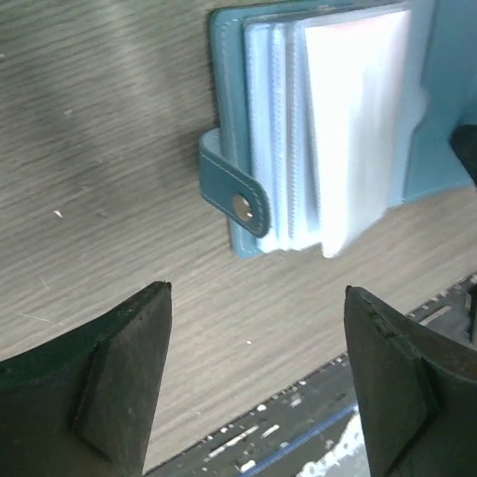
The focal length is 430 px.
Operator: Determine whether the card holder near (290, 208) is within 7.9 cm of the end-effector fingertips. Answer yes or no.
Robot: Yes.
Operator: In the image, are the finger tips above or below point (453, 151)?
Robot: Below.
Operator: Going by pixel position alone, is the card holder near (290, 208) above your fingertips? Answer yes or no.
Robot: Yes.
